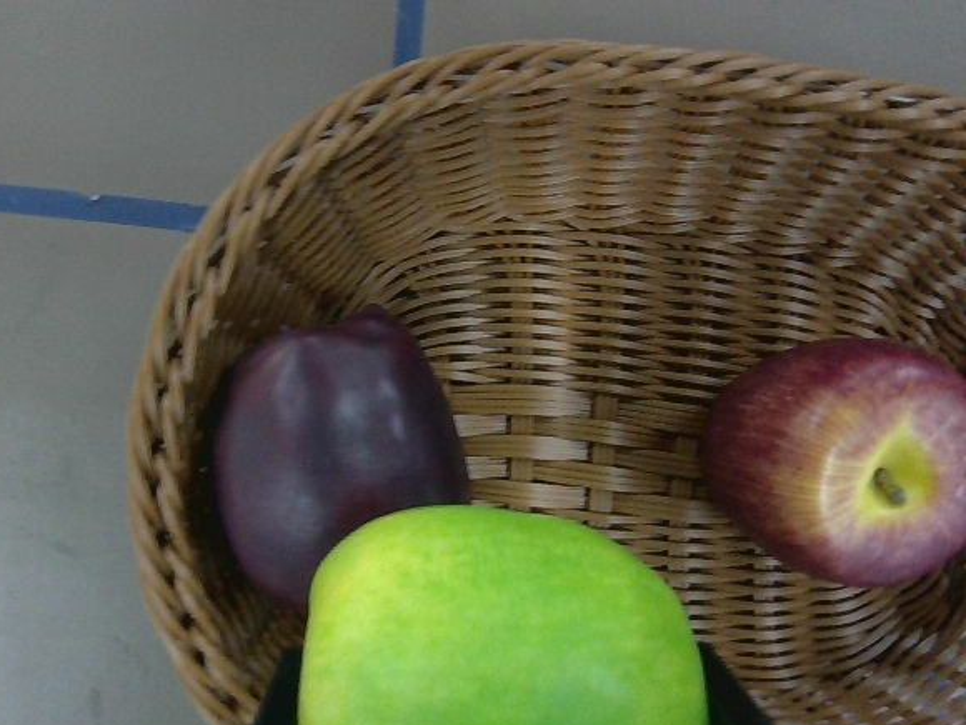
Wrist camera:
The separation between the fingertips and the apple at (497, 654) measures 3.6 cm.
